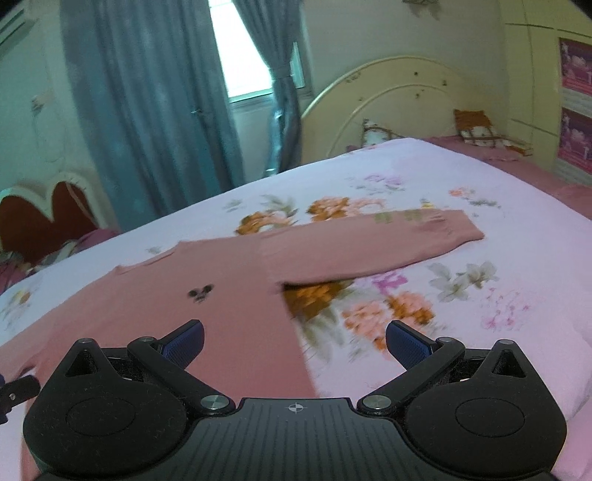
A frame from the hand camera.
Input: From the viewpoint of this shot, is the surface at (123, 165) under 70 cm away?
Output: no
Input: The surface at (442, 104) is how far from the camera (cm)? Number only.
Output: 146.6
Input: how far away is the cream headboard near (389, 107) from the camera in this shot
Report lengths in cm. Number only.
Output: 141.2
